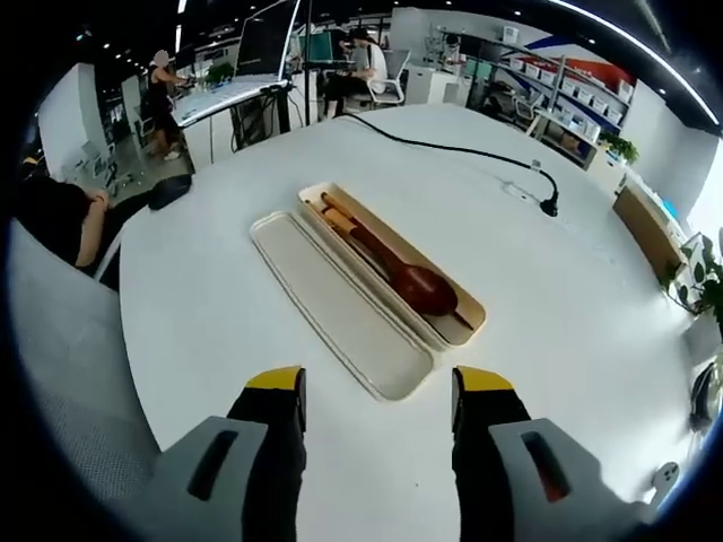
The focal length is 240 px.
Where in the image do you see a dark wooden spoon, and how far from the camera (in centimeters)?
[400, 271], 22.0 centimeters

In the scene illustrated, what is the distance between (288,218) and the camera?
0.28 meters

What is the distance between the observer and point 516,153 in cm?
52.6

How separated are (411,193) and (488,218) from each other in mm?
119

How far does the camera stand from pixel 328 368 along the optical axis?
0.18 meters

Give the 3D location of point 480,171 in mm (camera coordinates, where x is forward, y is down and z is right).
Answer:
(410, -186, 211)

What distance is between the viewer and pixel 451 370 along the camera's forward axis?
18.1cm

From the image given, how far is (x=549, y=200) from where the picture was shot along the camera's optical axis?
1.146 ft

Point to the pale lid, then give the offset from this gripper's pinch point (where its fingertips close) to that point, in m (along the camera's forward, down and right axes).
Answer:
(339, 306), offset (0.084, -0.018, -0.042)

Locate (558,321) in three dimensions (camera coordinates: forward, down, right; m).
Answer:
(0.213, 0.066, 0.219)

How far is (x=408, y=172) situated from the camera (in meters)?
0.37

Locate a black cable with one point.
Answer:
(452, 147)

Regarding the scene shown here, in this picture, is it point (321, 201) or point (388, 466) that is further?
point (321, 201)

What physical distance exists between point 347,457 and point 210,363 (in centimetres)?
14.1

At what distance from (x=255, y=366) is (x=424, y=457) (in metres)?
0.15

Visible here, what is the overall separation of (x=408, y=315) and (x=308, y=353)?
0.304 ft

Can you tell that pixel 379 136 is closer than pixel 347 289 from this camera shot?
No

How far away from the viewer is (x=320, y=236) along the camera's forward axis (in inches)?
10.44

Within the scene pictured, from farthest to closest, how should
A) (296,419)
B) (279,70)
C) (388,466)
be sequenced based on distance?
1. (279,70)
2. (388,466)
3. (296,419)

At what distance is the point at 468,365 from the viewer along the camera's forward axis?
0.18 metres
